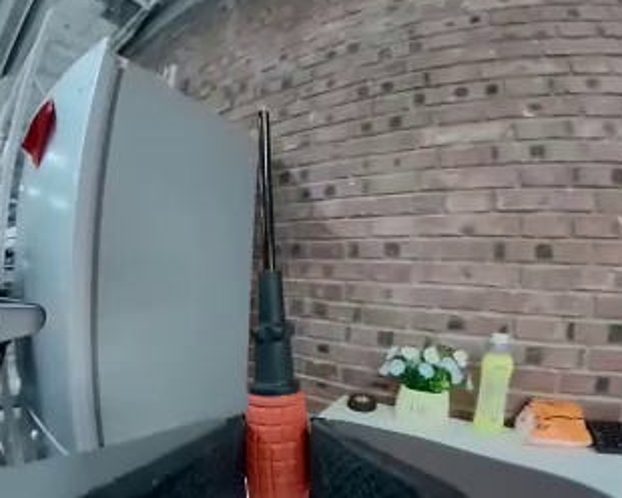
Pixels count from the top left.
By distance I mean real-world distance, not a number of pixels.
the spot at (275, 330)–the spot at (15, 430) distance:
121.6 cm
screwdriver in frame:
1
